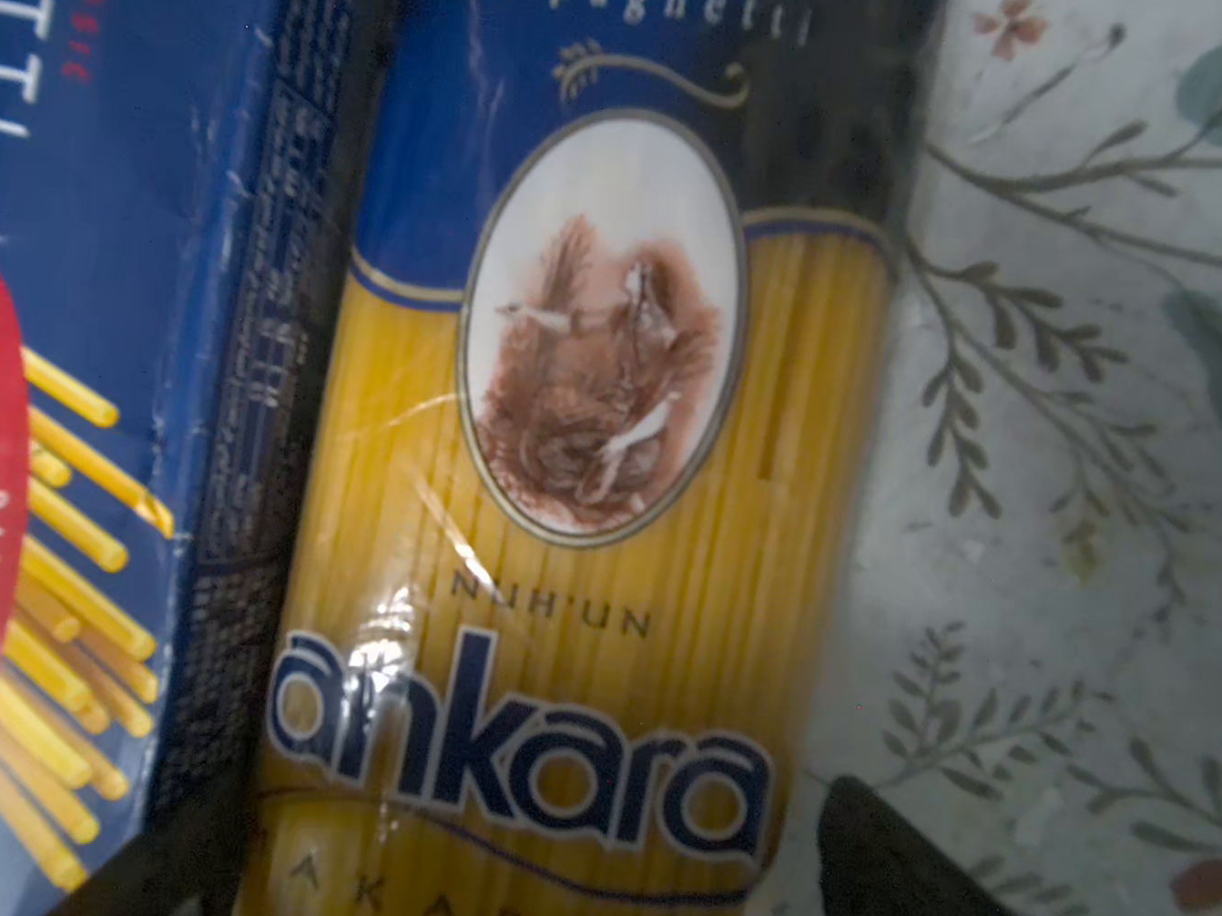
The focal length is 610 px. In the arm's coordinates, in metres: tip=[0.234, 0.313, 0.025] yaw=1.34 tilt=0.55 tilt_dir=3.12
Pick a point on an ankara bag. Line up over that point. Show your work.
Ankara bag: pixel (542, 497)
Spot straight below the gripper: (524, 812)
Error right in the picture ≈ 0.004 m
Error up in the picture ≈ 0.045 m
Picture right, in the arm's axes = (cos(yaw), sin(yaw)) = (cos(1.34), sin(1.34)) = (0.229, 0.973)
Picture up, in the arm's axes = (-sin(yaw), cos(yaw)) = (-0.973, 0.229)
Move = error right · picture right + error up · picture up = 0.004 · (0.229, 0.973) + 0.045 · (-0.973, 0.229) = (-0.043, 0.014) m
Target = tip + move = (0.234, 0.313) + (-0.043, 0.014) = (0.191, 0.327) m
Distance to move = √((-0.043)² + 0.014²) = 0.045 m
Lined up already (within 0.02 m)? 0.045 ≥ 0.02, so no
